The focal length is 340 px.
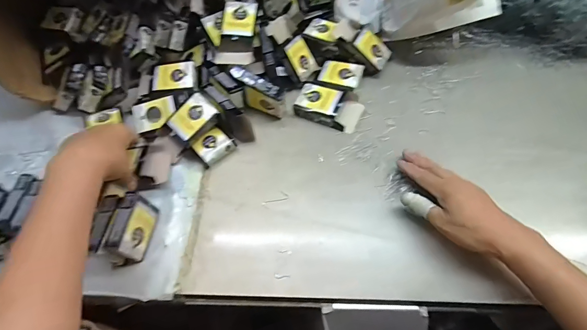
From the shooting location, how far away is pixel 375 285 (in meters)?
0.41

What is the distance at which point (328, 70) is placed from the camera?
0.55 meters

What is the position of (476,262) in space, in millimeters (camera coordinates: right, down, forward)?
(209, 112, 387)

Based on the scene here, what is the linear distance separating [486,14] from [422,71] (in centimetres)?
11.5

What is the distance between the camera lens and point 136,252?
41.2cm

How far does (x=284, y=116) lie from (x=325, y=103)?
0.227 ft

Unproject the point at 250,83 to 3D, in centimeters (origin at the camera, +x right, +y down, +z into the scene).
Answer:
(-6.3, -11.9, 49.7)

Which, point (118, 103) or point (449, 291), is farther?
point (118, 103)

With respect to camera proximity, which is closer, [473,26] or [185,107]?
[185,107]

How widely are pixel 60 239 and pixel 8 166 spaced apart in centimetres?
35.3

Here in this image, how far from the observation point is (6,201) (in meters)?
0.42

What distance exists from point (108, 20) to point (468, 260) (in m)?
0.67

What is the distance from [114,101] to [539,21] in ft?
2.28

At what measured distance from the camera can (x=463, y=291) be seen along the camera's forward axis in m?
0.38

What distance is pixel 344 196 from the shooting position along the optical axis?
460 mm

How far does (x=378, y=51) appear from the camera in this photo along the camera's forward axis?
0.56 metres

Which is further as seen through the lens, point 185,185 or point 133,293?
point 185,185

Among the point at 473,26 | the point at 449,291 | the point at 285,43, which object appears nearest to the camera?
the point at 449,291

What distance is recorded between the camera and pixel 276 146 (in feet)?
1.67

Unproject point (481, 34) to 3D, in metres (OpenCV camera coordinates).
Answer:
(0.328, -0.228, 0.590)

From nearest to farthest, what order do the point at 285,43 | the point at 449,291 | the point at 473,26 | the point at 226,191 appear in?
the point at 449,291 < the point at 226,191 < the point at 285,43 < the point at 473,26

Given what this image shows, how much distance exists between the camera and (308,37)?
0.56m

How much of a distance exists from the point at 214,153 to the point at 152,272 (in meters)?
0.18
